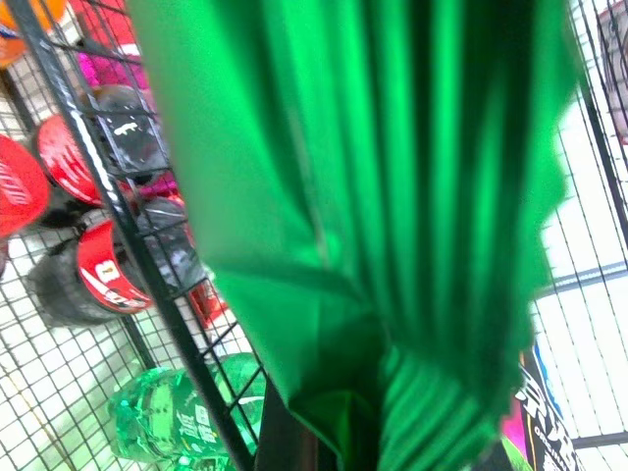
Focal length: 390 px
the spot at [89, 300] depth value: 225 millimetres
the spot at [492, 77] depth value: 63 millimetres
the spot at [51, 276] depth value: 231 millimetres
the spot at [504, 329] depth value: 65 millimetres
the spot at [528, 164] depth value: 63 millimetres
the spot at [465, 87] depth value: 64 millimetres
